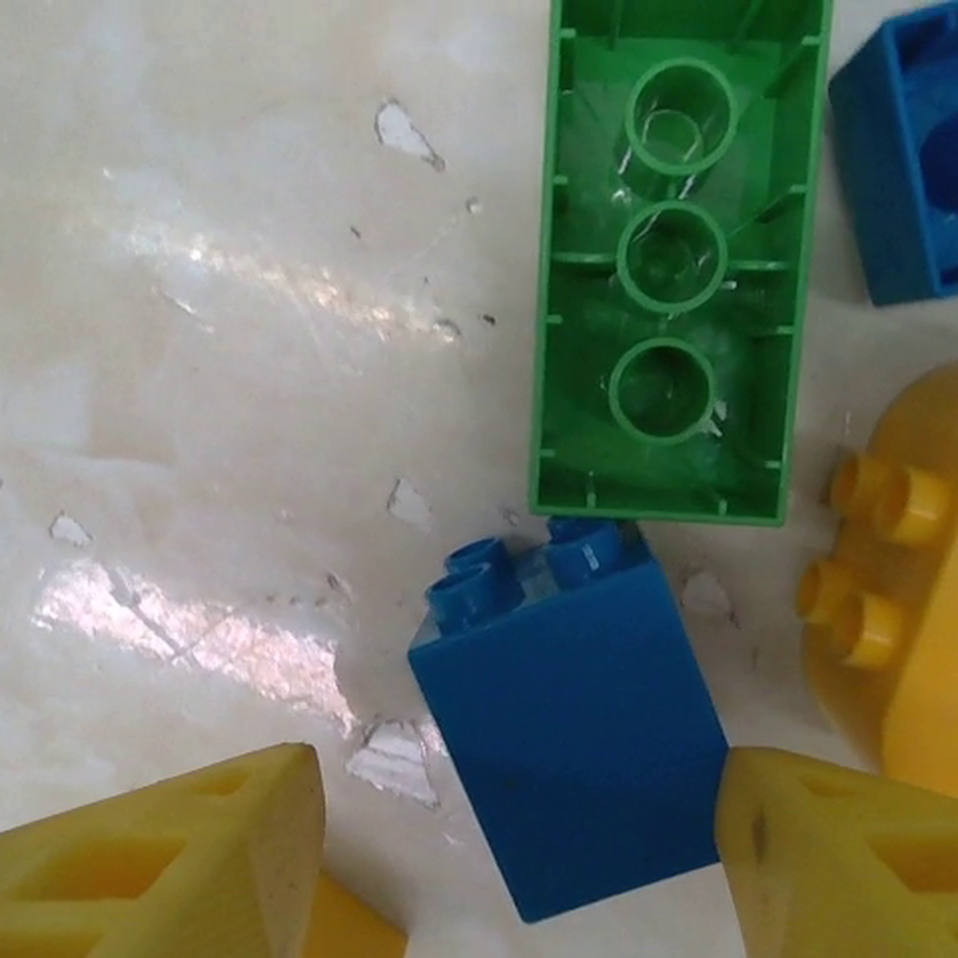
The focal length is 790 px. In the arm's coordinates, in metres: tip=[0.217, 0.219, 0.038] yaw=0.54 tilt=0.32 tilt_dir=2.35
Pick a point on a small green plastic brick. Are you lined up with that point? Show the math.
Small green plastic brick: at (683, 100)
Going straight down, the gripper lands at: (526, 784)
Error right in the image ≈ 0.019 m
Error up in the image ≈ 0.084 m
Image right, in the arm's axes = (cos(yaw), sin(yaw)) = (cos(0.54), sin(0.54)) = (0.858, 0.514)
Image up, in the arm's axes = (-sin(yaw), cos(yaw)) = (-0.514, 0.858)
Move = error right · image right + error up · image up = 0.019 · (0.858, 0.514) + 0.084 · (-0.514, 0.858) = (-0.027, 0.082) m
Target = tip + move = (0.217, 0.219) + (-0.027, 0.082) = (0.190, 0.301) m
Distance to move = √((-0.027)² + 0.082²) = 0.086 m
Lined up (within 0.02 m)? 0.086 ≥ 0.02, so no
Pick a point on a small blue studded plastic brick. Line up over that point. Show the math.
Small blue studded plastic brick: at (553, 667)
Going straight down, the gripper lands at: (526, 784)
Error right in the image ≈ 0.004 m
Error up in the image ≈ 0.018 m
Image right, in the arm's axes = (cos(yaw), sin(yaw)) = (cos(0.54), sin(0.54)) = (0.858, 0.514)
Image up, in the arm's axes = (-sin(yaw), cos(yaw)) = (-0.514, 0.858)
Move = error right · image right + error up · image up = 0.004 · (0.858, 0.514) + 0.018 · (-0.514, 0.858) = (-0.006, 0.017) m
Target = tip + move = (0.217, 0.219) + (-0.006, 0.017) = (0.211, 0.236) m
Distance to move = √((-0.006)² + 0.017²) = 0.018 m
Lined up before moving (within 0.02 m)? 0.018 < 0.02, so yes
